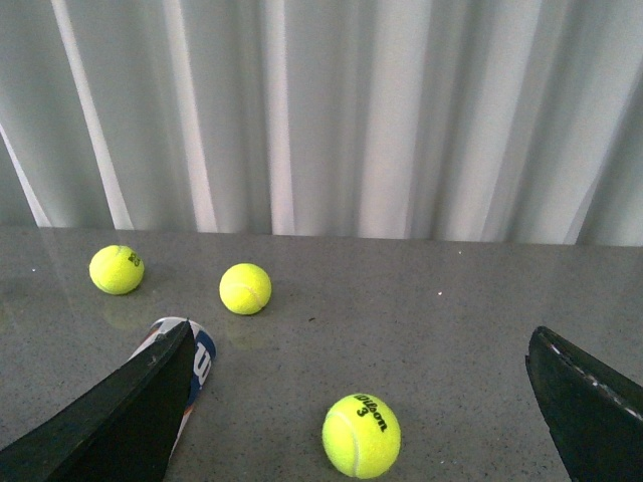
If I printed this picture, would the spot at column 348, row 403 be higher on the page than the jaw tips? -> no
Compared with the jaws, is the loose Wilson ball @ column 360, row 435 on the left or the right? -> right
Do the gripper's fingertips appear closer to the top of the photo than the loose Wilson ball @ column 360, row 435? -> yes
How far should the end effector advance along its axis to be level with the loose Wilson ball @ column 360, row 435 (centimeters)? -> 12.8
